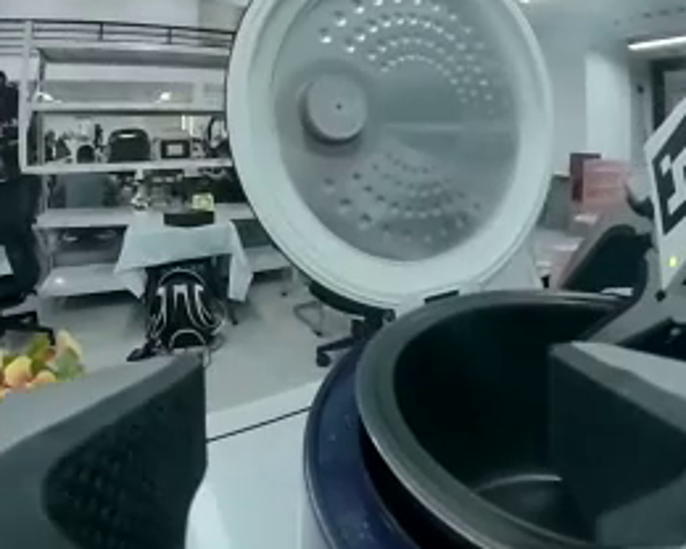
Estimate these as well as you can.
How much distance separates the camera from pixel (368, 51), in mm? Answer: The camera is 233 mm from pixel (368, 51).
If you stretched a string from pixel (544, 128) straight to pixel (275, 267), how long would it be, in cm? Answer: Approximately 307.9 cm.
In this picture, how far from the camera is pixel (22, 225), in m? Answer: Maybe 1.895 m.
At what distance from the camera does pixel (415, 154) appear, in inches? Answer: It's 10.5 in away.
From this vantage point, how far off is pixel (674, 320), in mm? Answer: Its depth is about 183 mm.
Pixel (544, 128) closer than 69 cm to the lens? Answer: Yes.
